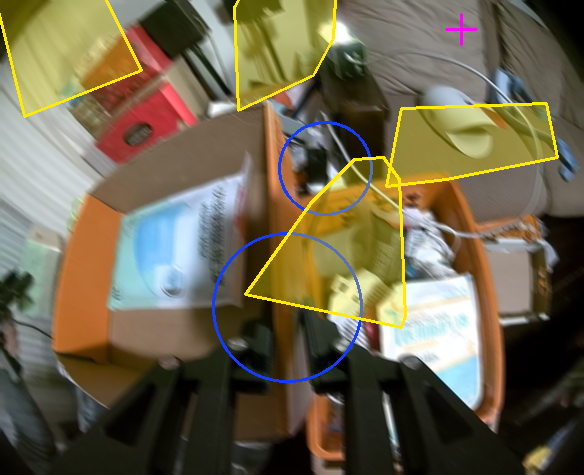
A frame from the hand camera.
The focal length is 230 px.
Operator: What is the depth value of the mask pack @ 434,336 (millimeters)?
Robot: 186 mm
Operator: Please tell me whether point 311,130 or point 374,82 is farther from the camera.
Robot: point 311,130
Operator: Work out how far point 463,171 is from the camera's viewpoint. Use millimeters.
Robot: 365 mm
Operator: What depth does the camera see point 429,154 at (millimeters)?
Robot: 404 mm
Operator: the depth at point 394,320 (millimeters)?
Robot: 197 mm
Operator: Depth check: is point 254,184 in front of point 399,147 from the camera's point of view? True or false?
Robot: true
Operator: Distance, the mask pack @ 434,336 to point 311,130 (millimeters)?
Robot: 419 mm
